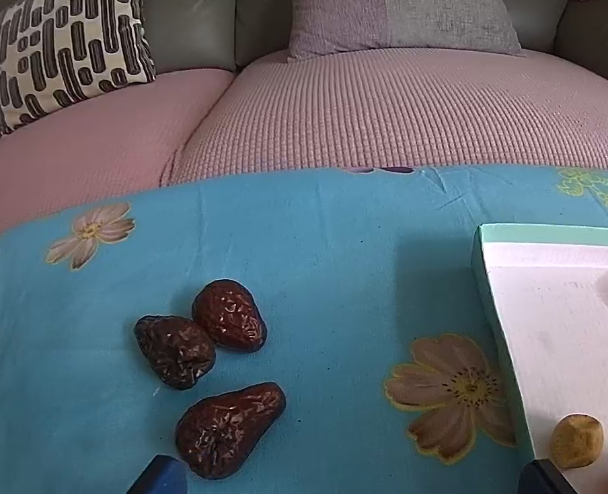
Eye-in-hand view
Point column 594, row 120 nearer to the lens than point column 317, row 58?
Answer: yes
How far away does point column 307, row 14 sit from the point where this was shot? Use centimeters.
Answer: around 63.2 cm
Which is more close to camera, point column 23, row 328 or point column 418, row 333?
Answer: point column 418, row 333
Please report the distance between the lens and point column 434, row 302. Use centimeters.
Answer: around 22.4 cm
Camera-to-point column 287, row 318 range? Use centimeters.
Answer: around 22.7 cm
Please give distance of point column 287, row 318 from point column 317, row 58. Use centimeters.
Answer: around 53.7 cm
